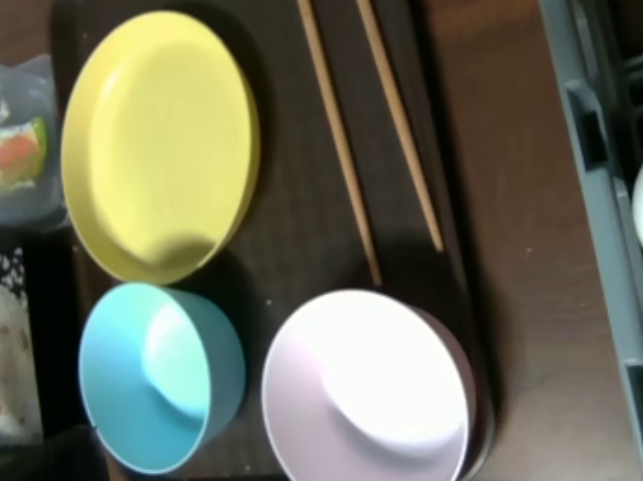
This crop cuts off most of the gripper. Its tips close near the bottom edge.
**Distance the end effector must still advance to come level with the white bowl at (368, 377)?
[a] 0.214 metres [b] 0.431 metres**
a

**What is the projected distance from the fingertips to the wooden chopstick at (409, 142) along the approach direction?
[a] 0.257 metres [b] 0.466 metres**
a

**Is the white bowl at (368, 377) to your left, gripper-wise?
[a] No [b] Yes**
b

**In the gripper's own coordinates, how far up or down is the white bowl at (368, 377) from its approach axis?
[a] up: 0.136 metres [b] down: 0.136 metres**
b

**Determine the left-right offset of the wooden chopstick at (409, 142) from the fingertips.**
Right: 0.007 metres.

